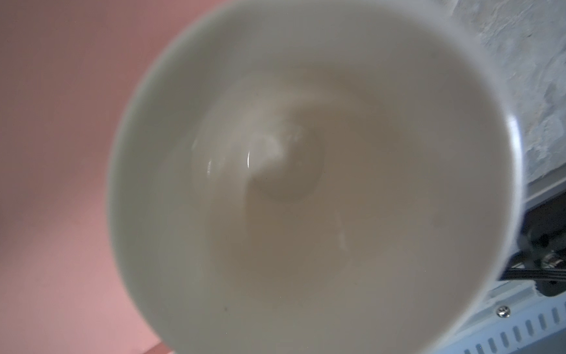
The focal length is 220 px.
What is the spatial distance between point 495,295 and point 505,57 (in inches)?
6.65

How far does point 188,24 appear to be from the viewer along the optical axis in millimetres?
129

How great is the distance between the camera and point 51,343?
165mm

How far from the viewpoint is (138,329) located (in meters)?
0.167

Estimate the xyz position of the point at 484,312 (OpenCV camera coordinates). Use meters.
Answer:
(0.172, 0.108, 0.178)

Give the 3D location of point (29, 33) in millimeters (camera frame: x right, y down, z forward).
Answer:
(-139, -73, 125)

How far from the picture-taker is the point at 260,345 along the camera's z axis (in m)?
0.068

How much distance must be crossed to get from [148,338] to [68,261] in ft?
0.269

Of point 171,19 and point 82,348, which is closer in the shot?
point 171,19

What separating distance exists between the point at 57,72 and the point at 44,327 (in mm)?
178

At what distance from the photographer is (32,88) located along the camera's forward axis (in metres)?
0.130

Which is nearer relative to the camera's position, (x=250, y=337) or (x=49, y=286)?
(x=250, y=337)

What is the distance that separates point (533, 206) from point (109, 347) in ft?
1.140

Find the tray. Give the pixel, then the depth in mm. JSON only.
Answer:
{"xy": [48, 155], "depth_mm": 138}

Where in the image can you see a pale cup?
[318,188]

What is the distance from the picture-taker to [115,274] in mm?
157

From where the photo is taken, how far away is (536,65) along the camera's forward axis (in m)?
0.147

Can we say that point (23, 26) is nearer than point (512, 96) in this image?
Yes

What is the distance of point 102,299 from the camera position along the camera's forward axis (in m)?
0.160
